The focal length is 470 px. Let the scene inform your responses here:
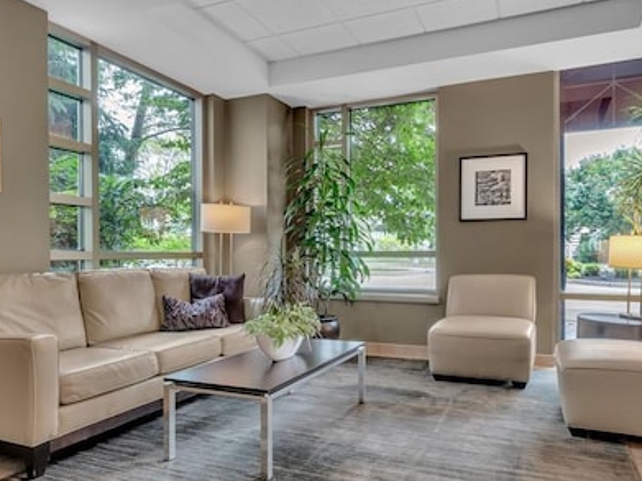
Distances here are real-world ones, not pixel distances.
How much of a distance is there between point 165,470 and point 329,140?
3.98 metres

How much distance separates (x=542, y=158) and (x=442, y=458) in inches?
123

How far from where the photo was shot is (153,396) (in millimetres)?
2947

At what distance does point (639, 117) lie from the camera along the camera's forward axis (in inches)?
163

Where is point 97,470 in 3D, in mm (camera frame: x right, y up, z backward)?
(-1102, -1142, -2377)

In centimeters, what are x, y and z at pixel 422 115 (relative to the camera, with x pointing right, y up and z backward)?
(111, 134, -510)

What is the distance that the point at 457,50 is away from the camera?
13.2 ft

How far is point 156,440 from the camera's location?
108 inches

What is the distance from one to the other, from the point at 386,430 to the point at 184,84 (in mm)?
3937

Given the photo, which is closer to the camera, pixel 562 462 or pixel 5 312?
pixel 562 462

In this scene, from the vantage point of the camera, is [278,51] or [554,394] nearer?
[554,394]

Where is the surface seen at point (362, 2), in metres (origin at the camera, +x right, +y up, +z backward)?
(0.32, 1.82, -3.66)

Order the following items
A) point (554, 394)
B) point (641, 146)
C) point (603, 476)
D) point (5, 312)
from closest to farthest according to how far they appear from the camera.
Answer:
point (603, 476)
point (5, 312)
point (554, 394)
point (641, 146)

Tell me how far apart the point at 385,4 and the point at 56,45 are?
2562mm

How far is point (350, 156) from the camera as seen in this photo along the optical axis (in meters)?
5.39

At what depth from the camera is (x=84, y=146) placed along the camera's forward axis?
12.9 feet

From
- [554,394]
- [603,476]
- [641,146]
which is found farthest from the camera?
[641,146]

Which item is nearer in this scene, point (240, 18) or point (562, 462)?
point (562, 462)

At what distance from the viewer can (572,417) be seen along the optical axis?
2.67m

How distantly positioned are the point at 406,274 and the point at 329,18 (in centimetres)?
264

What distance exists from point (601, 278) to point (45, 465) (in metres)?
4.49

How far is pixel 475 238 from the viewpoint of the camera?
4685 mm

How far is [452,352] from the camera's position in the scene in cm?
382
